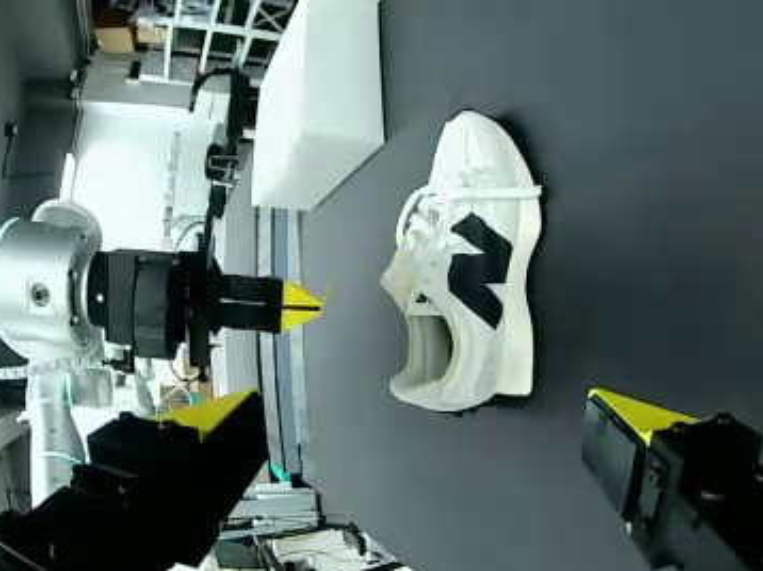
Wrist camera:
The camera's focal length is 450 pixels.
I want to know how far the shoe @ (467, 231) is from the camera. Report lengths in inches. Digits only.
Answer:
15.4
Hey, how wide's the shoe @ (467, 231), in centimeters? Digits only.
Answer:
12.1
